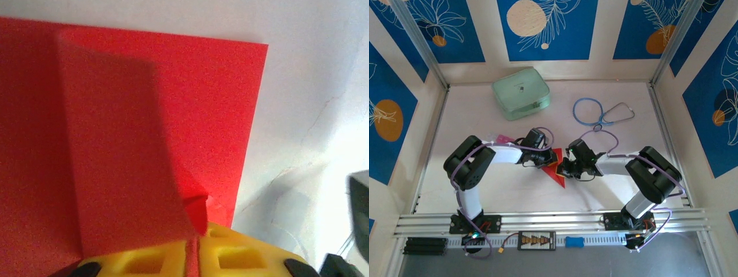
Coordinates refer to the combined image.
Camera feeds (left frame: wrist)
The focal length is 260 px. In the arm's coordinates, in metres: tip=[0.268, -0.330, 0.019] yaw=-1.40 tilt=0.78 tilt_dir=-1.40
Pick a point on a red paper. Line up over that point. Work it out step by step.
Red paper: pixel (193, 99)
Where the gripper would land: (187, 231)
Offset right in the image ~ 0.002 m
Offset up in the image ~ 0.050 m
Image right, in the arm's axes = (cos(yaw), sin(yaw)) = (cos(-1.40), sin(-1.40)) = (0.170, -0.985)
Image up, in the arm's axes = (-sin(yaw), cos(yaw)) = (0.985, 0.170)
Move = offset right * image right + offset up * image up = 0.002 * (0.170, -0.985) + 0.050 * (0.985, 0.170) = (0.050, 0.007) m
Goal = tip + move = (0.268, -0.330) + (0.050, 0.007) = (0.318, -0.323) m
Length of the move = sqrt(0.050**2 + 0.007**2) = 0.050 m
Lined up to begin with (within 0.02 m)? 0.050 >= 0.02, so no
